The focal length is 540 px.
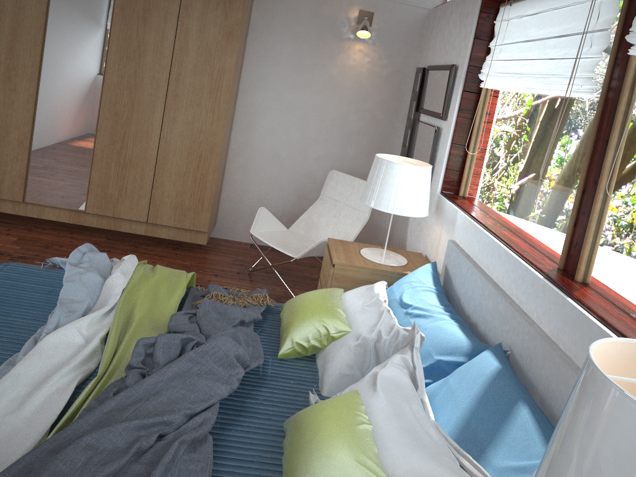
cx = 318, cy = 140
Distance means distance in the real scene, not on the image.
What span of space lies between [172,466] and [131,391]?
31 cm

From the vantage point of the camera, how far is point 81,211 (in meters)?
3.91

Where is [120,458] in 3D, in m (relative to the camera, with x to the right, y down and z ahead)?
(-0.50, 0.80, 1.36)

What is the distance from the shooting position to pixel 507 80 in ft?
9.35

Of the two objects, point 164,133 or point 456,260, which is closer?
point 456,260

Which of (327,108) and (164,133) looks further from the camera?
(327,108)

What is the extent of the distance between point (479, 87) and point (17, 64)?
309 cm

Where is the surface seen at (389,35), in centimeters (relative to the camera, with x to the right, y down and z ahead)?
(59, -85, 443)

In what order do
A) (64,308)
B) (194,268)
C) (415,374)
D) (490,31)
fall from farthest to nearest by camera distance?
(194,268) → (490,31) → (64,308) → (415,374)

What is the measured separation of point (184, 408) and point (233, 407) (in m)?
0.32

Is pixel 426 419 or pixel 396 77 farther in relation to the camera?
pixel 396 77

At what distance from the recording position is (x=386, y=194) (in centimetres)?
297

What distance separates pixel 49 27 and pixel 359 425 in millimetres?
3324

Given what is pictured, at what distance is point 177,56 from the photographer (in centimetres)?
378

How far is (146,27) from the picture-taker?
3.74 metres

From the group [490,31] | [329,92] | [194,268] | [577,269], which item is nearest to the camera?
[577,269]

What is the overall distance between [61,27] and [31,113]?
2.09 ft

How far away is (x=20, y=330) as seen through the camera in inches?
83.3

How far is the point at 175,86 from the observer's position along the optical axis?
380 cm

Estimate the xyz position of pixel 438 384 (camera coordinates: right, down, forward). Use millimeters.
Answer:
(437, 884, 1959)

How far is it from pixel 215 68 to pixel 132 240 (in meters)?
1.49

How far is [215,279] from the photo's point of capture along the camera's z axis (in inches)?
146

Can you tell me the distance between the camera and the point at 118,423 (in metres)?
1.46
